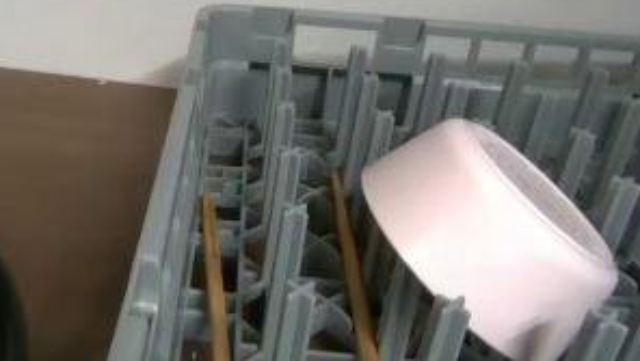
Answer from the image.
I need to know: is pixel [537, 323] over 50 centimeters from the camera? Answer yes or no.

No

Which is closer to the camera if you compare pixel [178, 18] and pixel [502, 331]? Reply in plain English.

It looks like pixel [502, 331] is nearer.

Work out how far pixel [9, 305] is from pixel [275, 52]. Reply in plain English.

Just about 27.8 centimeters.

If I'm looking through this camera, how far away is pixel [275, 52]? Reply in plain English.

The camera is 52.4 centimeters from pixel [275, 52].

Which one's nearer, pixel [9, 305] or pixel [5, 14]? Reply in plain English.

Pixel [9, 305], I think.

